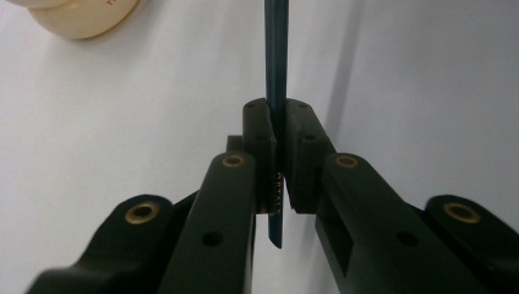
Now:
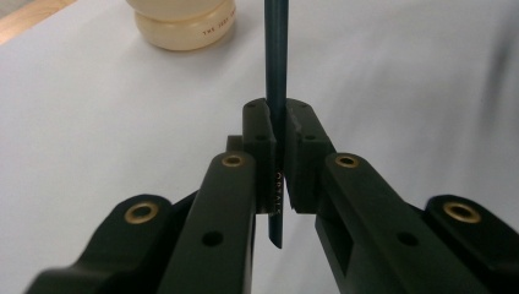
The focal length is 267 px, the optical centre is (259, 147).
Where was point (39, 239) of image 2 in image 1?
out of view
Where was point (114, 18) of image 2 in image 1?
[23, 20]
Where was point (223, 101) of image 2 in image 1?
[159, 81]
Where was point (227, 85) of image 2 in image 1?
[159, 59]
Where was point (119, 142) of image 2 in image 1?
[66, 168]
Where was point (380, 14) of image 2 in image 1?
out of view
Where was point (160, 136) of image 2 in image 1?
[104, 147]
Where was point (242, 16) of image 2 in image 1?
out of view
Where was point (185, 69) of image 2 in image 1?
[110, 56]
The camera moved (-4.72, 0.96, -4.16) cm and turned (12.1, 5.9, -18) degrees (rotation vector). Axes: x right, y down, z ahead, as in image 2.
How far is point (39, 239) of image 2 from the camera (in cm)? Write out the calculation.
In image 1: out of view, so can't triangulate
Depth ≈ 17.2 cm
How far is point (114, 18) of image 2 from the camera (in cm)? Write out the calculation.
In image 1: (23, 20)
Lens distortion: small
Without the rotation = (23, 20) rotated by (-12.1, -5.9, 18) degrees = (42, 7)
Disparity in x = 42 − 114 = -72 px
Pixels from centre = 42 − 259 = -217 px
Depth = (focal length × move right − pixels from centre × move ahead) ÷ disparity = (267 × (-4.72) − (-217) × (-4.16)) ÷ (-72) = (-1260.24 − 902.72) ÷ (-72) = -2162.96 ÷ (-72) = 30.0 cm
